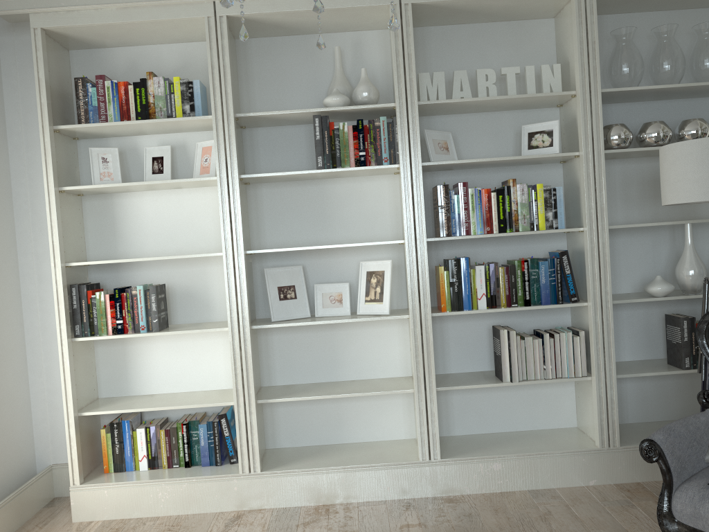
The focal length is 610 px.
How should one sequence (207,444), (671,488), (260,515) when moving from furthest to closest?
(207,444) > (260,515) > (671,488)

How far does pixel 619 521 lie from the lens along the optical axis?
289cm

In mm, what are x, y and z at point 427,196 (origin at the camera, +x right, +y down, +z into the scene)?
(433, -412, 3637)

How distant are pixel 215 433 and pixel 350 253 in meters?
1.28

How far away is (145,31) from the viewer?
3.37 metres

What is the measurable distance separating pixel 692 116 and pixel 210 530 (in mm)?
3555

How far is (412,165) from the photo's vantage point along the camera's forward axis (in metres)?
3.25

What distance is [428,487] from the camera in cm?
331

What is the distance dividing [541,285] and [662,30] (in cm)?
159

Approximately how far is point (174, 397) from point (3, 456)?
0.93m

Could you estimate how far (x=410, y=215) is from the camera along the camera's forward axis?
3260 mm

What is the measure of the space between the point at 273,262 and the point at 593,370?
1.89 m

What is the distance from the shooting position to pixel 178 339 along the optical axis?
366 centimetres

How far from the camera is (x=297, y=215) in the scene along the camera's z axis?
3636 mm

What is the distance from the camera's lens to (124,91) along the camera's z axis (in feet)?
11.1

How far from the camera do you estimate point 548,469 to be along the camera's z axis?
3310mm

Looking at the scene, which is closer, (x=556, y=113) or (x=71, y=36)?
(x=71, y=36)

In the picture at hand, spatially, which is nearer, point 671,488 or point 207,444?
point 671,488

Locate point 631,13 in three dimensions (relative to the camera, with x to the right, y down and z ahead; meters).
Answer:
(1.63, -1.48, 3.61)

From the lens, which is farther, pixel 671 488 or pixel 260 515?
pixel 260 515

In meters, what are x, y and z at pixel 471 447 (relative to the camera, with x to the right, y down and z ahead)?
(0.66, 1.02, 3.47)

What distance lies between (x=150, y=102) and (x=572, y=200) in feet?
8.00

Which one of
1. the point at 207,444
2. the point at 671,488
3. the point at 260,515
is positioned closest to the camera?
the point at 671,488
